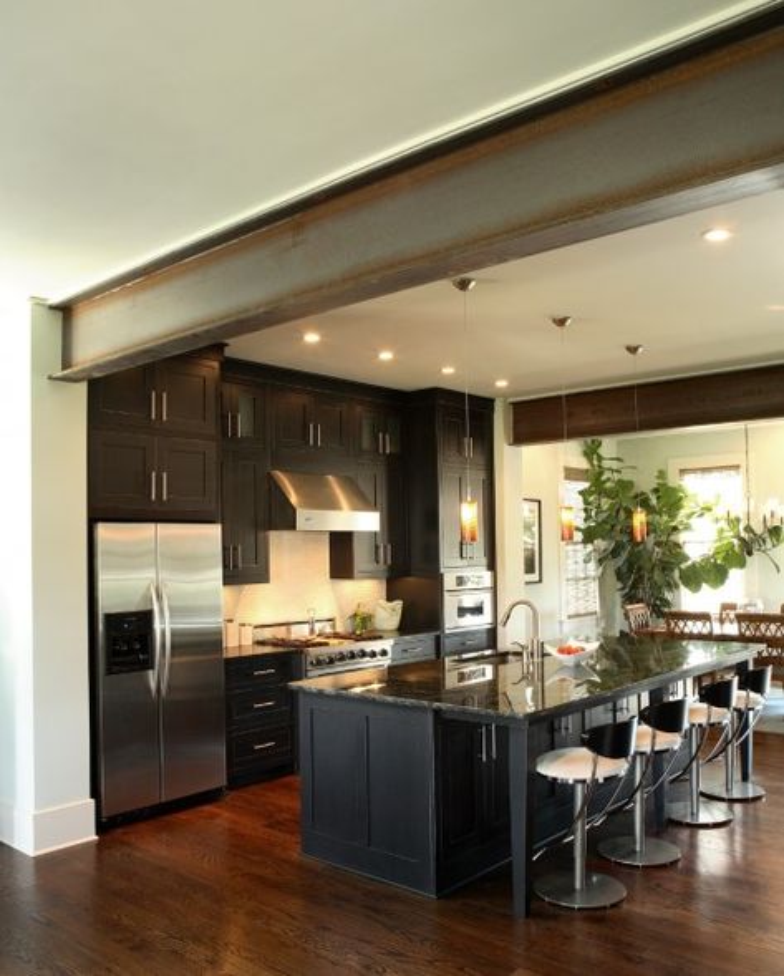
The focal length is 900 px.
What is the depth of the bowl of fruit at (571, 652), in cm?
508.2
